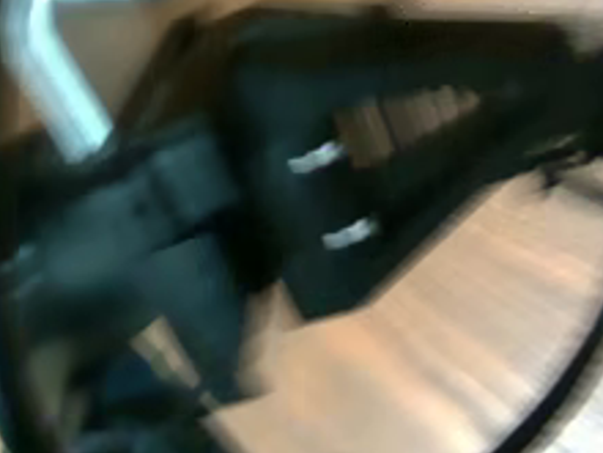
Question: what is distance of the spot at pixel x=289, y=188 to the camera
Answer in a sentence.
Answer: It's 19.5 centimetres away.

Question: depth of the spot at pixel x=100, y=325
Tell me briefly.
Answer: Somewhere near 20.7 centimetres.

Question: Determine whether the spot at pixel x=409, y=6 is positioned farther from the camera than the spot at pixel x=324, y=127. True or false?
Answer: True.

